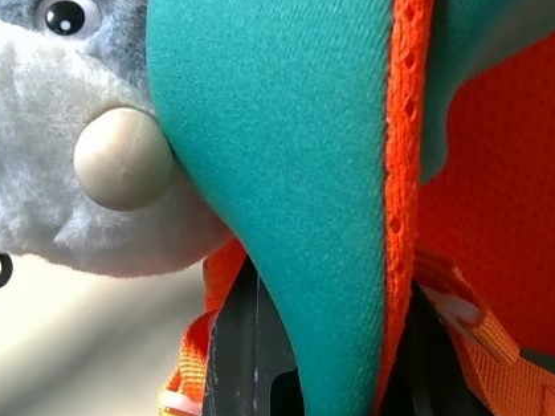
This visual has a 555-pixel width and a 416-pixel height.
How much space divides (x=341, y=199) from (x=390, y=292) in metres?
0.014

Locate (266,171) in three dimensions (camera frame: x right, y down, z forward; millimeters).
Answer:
(-1, -5, 72)

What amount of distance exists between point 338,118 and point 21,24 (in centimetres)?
5.7

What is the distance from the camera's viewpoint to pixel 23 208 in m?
0.085

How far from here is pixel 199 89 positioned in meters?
0.072

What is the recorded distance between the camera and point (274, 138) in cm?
6.9

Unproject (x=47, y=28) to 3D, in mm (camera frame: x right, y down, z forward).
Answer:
(-37, -29, 83)

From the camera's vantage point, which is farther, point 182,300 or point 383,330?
point 182,300

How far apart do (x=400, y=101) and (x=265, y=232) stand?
26 millimetres

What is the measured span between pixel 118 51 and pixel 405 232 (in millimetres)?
50

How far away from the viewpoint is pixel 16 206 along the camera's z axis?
8.5 centimetres

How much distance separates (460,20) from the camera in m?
0.062

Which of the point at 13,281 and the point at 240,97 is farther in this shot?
the point at 13,281

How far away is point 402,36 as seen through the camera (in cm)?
6.1

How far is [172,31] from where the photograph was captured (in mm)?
71

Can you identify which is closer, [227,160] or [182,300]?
[227,160]

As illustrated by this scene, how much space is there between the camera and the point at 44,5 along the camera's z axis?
8.3 centimetres

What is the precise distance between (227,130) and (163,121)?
0.012 metres

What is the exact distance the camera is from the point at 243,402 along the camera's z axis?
0.246 ft

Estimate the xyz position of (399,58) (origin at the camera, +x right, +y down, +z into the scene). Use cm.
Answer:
(1.4, -1.8, 6.1)
